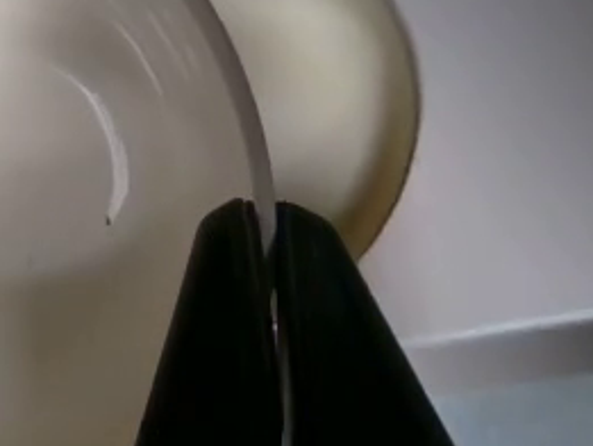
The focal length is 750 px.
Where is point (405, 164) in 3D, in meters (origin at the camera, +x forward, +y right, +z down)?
(0.258, 0.036, -0.019)

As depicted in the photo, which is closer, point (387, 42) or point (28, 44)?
point (28, 44)

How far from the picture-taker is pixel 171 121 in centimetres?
16.6

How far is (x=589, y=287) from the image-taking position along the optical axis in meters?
0.241

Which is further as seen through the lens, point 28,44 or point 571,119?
point 571,119

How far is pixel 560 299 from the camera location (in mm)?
242

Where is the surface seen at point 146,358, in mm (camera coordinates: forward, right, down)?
(174, -36, 32)

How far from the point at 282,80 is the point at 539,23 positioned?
87 millimetres

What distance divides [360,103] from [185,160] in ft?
0.371

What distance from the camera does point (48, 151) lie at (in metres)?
0.186

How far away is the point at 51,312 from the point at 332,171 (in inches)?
4.51

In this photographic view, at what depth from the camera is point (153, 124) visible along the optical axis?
0.560 feet

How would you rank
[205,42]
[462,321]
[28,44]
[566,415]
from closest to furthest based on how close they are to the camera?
[205,42], [28,44], [462,321], [566,415]

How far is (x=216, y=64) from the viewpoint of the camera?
0.135 metres

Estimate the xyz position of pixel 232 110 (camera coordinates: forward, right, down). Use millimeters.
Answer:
(137, -12, -21)

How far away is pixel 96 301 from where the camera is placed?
0.186 m

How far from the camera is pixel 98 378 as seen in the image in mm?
178

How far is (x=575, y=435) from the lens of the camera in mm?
619

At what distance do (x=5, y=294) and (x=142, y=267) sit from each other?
0.142 ft

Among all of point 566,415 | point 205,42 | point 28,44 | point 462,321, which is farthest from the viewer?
point 566,415

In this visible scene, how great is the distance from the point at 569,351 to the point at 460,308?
304 mm

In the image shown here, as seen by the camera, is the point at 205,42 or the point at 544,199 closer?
the point at 205,42

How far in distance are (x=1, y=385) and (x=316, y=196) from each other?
12.5cm
